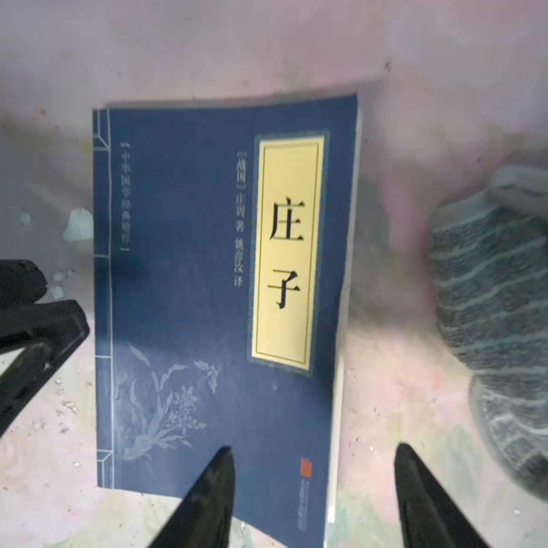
**Question:** Lining up with the book — what's the left/right and up/down move for the gripper?
a) 41 millimetres to the right; 57 millimetres down b) 41 millimetres to the left; 57 millimetres down c) 41 millimetres to the right; 57 millimetres up d) 41 millimetres to the left; 57 millimetres up
**Answer:** d

**Question:** Along the approach direction, how far is the yellow label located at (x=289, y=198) past the fingertips?
a) 18 millimetres b) 72 millimetres c) 36 millimetres
**Answer:** b

**Question:** which direction should the robot hand go, and how much, to face the yellow label straight on
a) 11 millimetres to the left; 55 millimetres up b) 11 millimetres to the left; 55 millimetres down
**Answer:** a

